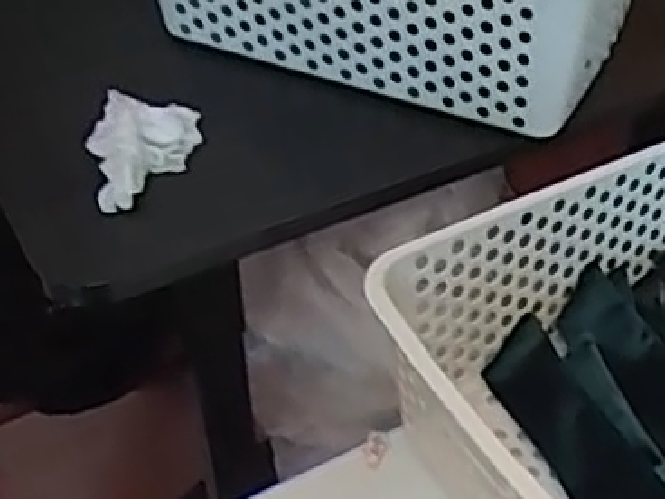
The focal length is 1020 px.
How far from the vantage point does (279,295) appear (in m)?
0.61

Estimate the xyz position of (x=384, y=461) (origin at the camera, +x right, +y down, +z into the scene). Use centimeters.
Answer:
(2.9, 11.5, 55.5)

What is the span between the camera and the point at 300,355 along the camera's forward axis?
0.63m

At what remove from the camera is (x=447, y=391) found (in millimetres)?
440

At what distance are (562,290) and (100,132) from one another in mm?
277

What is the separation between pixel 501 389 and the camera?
0.57 m

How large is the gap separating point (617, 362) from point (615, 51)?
23.0 centimetres

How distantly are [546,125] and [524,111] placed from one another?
0.069 feet

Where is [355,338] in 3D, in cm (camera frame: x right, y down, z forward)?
(1.4, 5.3, 60.8)

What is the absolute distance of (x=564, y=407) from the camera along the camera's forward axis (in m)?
0.55

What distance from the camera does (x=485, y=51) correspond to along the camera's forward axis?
57.9 centimetres

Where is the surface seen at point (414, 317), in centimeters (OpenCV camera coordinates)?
(4.4, 3.6, 53.9)

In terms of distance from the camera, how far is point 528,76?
575 millimetres

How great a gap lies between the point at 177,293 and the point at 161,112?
19.1cm

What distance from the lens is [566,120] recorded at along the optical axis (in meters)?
0.61

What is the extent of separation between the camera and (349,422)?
630 millimetres
